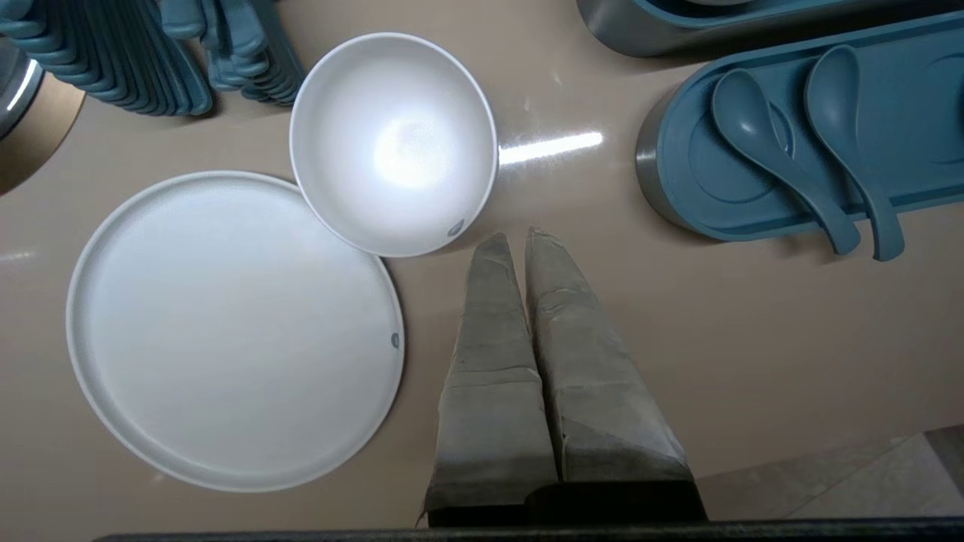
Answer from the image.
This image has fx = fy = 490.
Of the top bowl located at <393, 144> and the white round plate located at <236, 339>, the one in front from the camera's view is the top bowl.
The width across the top bowl located at <393, 144> works out to 11.7cm.
In camera coordinates, the blue tray located at <714, 194> has a depth of 34.5cm.
Measured in 3D, the distance from the top bowl located at <393, 144> to the blue tray located at <714, 194> is 22.7cm.
